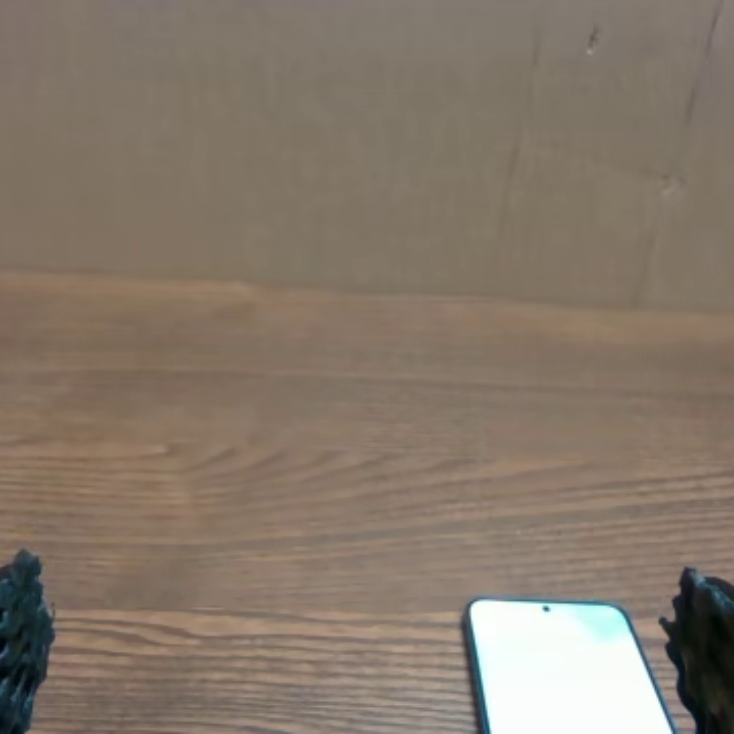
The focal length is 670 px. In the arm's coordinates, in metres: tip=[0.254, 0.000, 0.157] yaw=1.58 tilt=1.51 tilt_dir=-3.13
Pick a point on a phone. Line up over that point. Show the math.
Phone: pixel (557, 661)
Spot straight below the gripper: below the image
Offset right in the image ≈ 0.099 m
Offset up in the image ≈ 0.120 m
Image right, in the arm's axes = (cos(yaw), sin(yaw)) = (cos(1.58), sin(1.58)) = (-0.009, 1.000)
Image up, in the arm's axes = (-sin(yaw), cos(yaw)) = (-1.000, -0.009)
Move = offset right × image right + offset up × image up = 0.099 × (-0.009, 1.000) + 0.120 × (-1.000, -0.009) = (-0.121, 0.098) m
Target = tip + move = (0.254, 0.000) + (-0.121, 0.098) = (0.133, 0.098) m
Distance to move = √((-0.121)² + 0.098²) = 0.156 m
Lined up already (within 0.02 m)? 0.156 ≥ 0.02, so no
